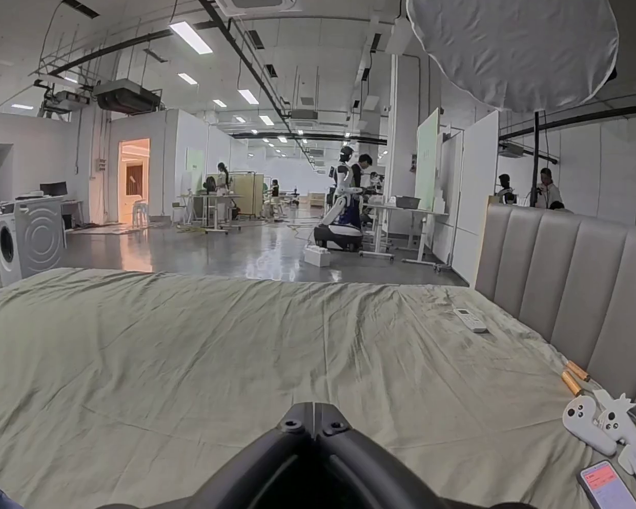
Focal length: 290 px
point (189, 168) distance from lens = 6930 mm
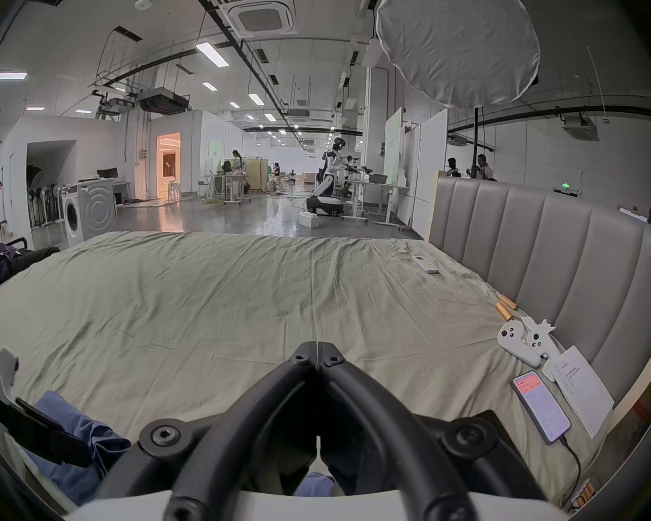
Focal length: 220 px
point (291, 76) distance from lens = 5807 mm
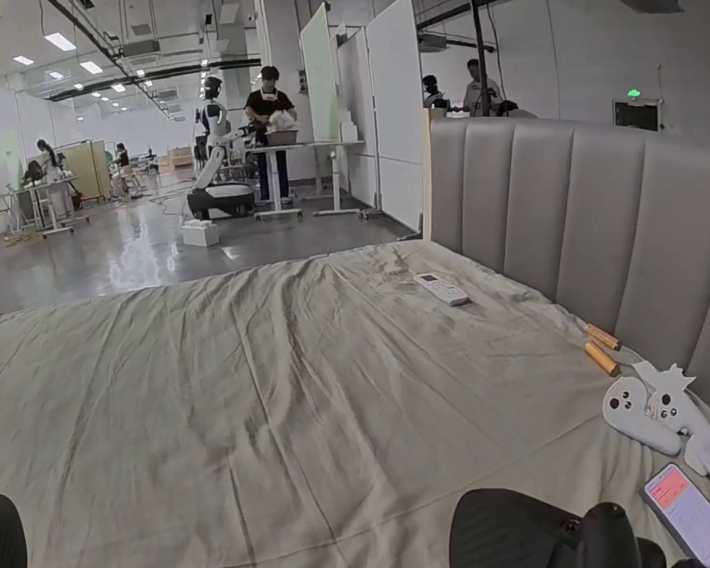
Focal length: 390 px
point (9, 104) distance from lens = 4701 mm
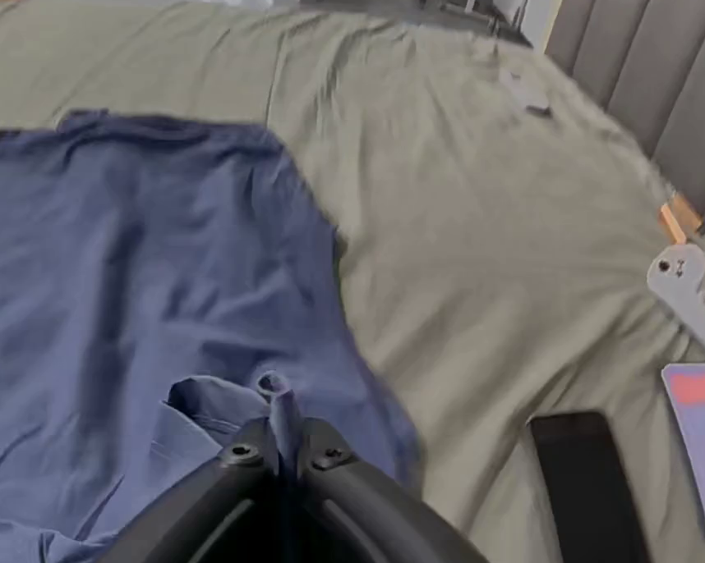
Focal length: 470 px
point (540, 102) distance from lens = 694 mm
